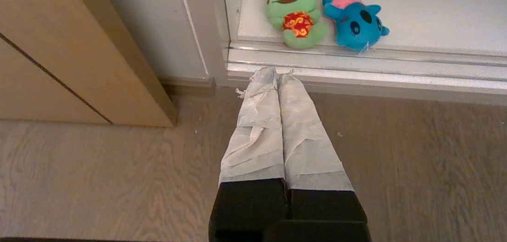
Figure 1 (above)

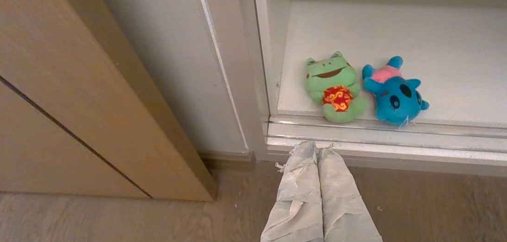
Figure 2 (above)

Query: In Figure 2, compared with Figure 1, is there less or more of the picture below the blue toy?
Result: Less.
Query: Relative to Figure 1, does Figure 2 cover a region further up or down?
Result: Up.
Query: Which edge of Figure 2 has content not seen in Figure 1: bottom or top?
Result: Top.
